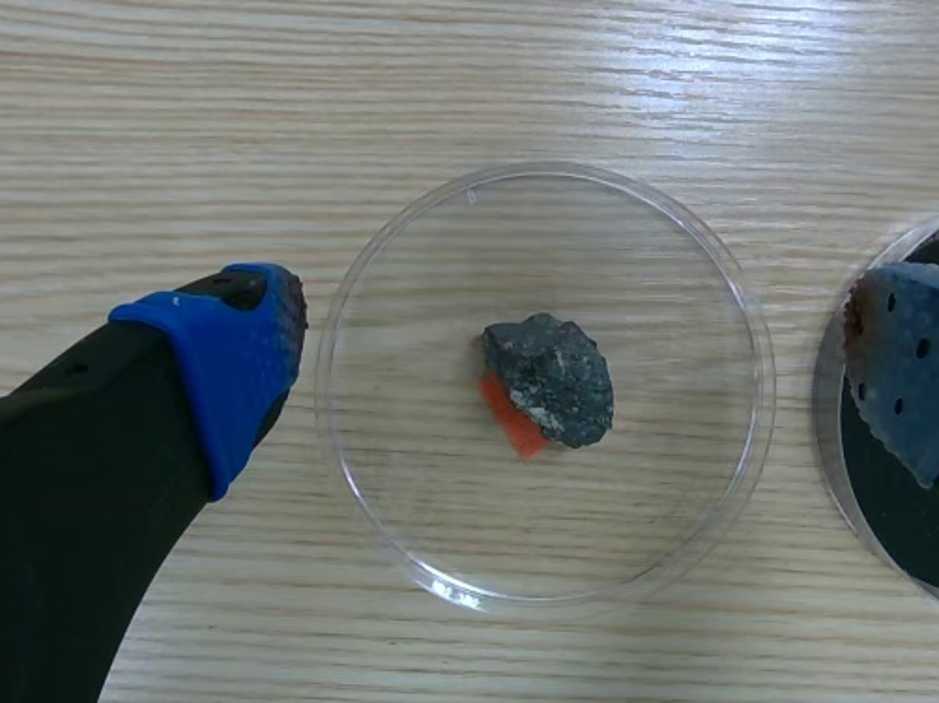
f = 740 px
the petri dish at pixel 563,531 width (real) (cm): 10
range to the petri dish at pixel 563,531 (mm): 157
